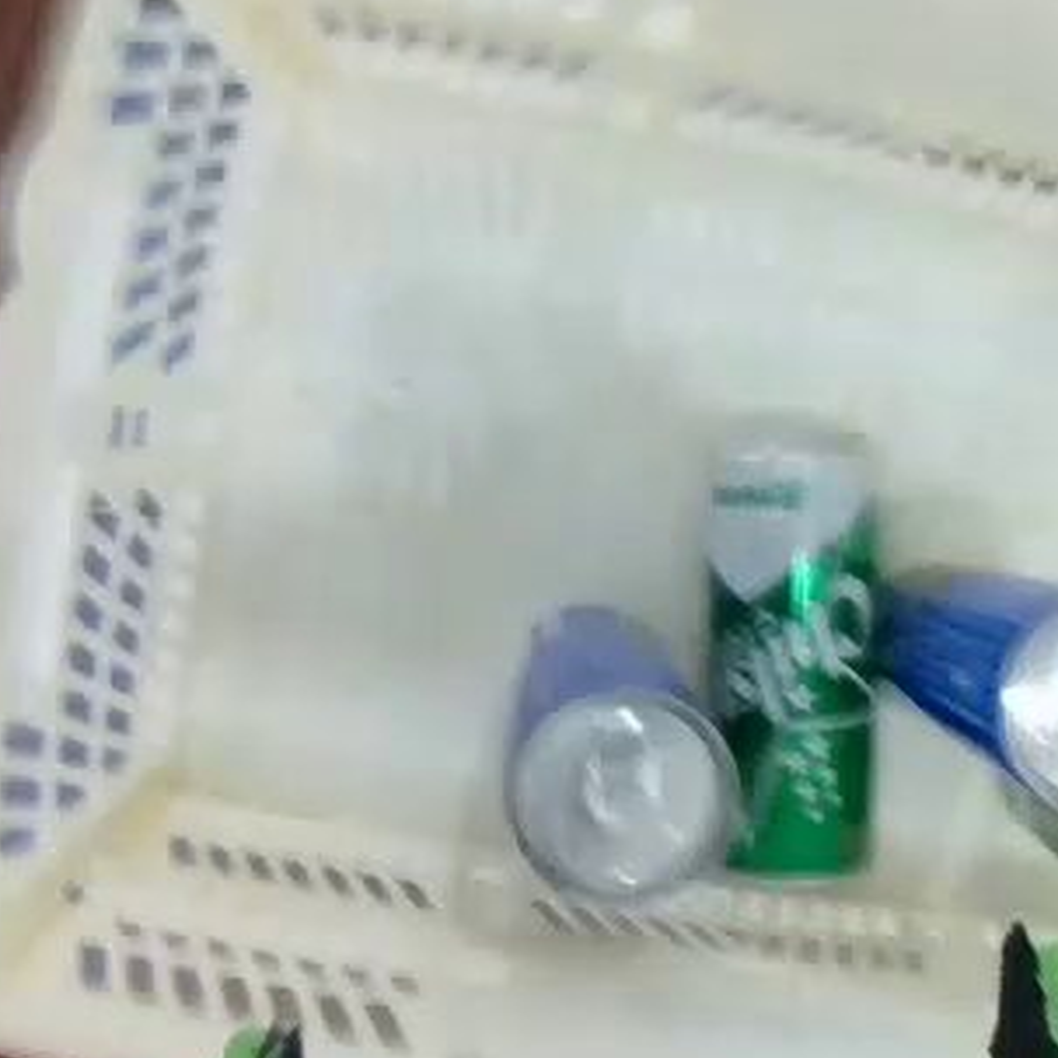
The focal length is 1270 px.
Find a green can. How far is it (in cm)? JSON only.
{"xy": [797, 511], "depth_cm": 35.4}
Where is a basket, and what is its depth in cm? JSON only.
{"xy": [448, 127], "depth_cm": 38.0}
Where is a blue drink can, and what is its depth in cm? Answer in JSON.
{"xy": [619, 762], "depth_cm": 27.0}
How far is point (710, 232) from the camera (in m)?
0.390
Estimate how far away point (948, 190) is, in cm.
37.1
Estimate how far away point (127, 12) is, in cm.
21.7
